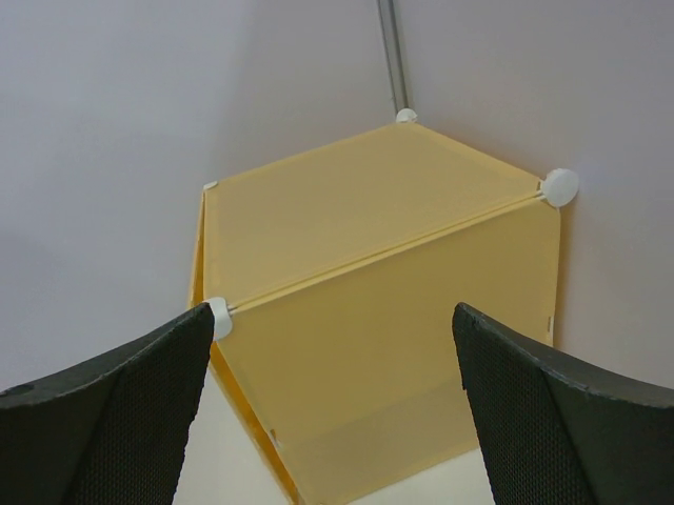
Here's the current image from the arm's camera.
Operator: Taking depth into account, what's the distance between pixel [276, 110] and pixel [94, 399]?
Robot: 73.1 cm
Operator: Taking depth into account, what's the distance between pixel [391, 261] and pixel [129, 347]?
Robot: 29.2 cm
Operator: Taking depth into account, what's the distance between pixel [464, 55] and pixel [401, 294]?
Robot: 33.2 cm
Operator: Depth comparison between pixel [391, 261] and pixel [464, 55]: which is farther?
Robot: Pixel [464, 55]
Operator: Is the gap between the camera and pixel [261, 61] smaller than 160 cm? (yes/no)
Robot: Yes
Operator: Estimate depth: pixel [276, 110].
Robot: 74.5 cm
